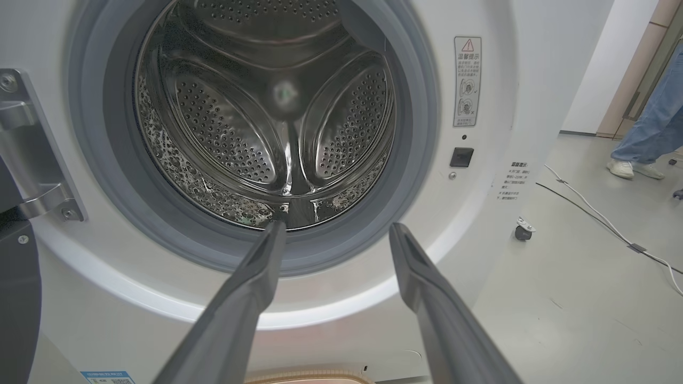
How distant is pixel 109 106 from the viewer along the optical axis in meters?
0.220

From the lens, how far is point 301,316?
35.8 centimetres

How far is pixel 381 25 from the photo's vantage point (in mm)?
210

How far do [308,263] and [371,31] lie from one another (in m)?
0.264

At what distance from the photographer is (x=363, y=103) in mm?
571

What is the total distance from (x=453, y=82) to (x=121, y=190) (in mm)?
332

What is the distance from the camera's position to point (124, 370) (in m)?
0.363

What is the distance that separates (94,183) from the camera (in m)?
0.240

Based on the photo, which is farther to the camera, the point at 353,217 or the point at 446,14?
the point at 353,217

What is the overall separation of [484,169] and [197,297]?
36.4 cm

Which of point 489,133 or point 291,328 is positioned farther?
point 291,328

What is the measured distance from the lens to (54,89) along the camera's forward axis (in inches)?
7.66

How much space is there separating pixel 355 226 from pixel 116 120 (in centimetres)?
26.2

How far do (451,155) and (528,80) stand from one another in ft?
0.305

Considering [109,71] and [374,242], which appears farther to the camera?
[374,242]

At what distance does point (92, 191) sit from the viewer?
0.243 metres

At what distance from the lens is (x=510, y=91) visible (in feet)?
0.771

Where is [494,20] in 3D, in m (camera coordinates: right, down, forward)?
(0.128, -0.156, 0.212)

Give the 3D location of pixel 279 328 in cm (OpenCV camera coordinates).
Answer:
(-8.6, 17.2, 36.3)

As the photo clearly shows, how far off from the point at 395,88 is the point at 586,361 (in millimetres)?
831

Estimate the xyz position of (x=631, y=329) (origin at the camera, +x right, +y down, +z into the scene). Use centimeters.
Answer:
(83.0, 35.3, 69.7)
